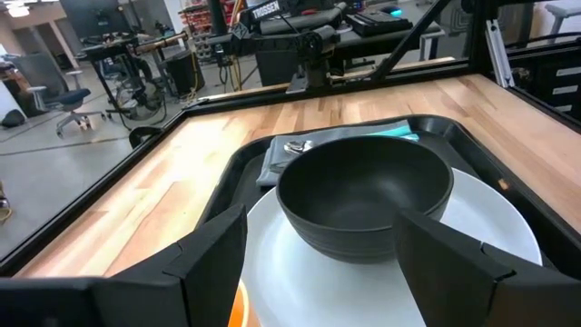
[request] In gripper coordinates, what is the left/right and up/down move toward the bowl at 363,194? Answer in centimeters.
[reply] right: 6.9 / down: 8.9
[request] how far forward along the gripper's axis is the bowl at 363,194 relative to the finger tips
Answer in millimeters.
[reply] 207
